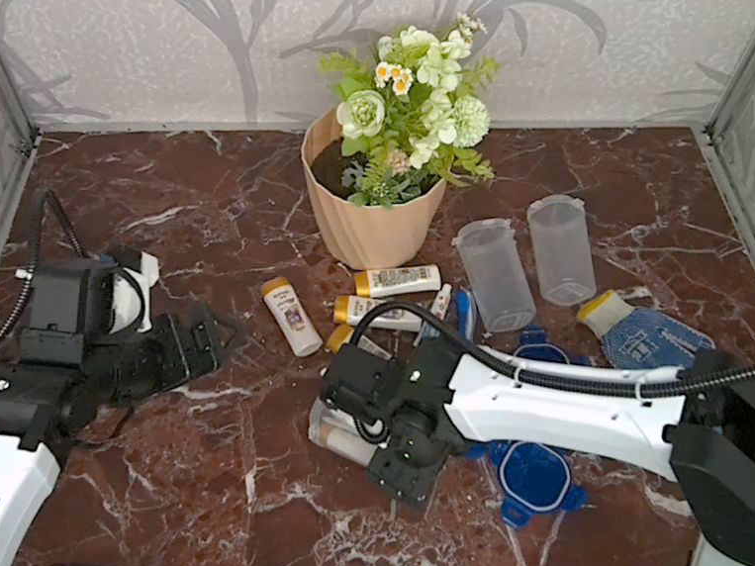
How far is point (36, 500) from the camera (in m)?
0.501
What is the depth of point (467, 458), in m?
0.877
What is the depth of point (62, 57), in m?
1.163
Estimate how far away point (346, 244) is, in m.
0.982
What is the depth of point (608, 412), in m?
0.504
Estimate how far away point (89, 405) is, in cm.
56.4
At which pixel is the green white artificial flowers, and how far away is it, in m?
(421, 113), 0.861 m
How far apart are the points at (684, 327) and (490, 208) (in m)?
0.316
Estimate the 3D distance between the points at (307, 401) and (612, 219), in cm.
54.3
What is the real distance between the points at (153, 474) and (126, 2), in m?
0.662
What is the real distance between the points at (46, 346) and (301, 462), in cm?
41.4
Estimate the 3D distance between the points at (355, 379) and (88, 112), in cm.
79.0
